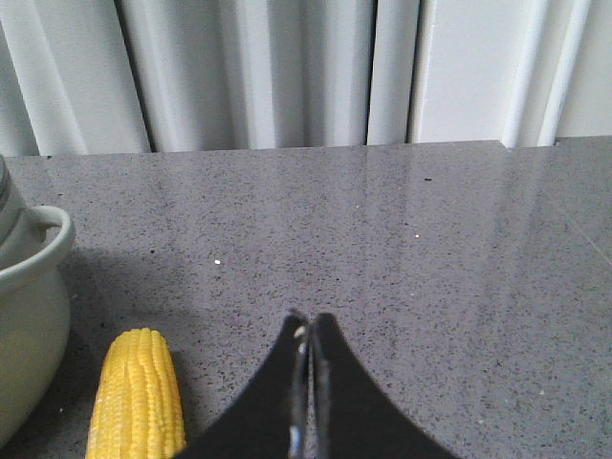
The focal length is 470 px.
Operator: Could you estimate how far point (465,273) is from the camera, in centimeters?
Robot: 40.8 centimeters.
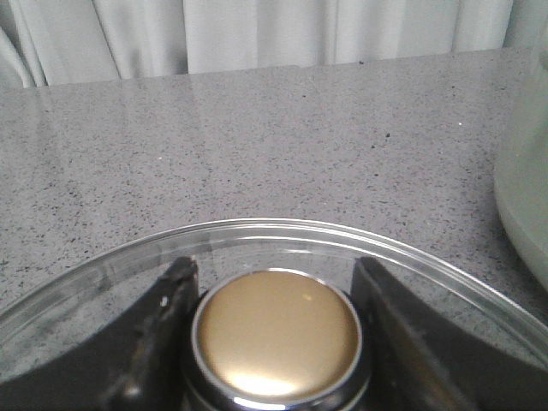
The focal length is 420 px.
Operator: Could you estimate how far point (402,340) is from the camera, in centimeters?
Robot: 7.7 centimeters.
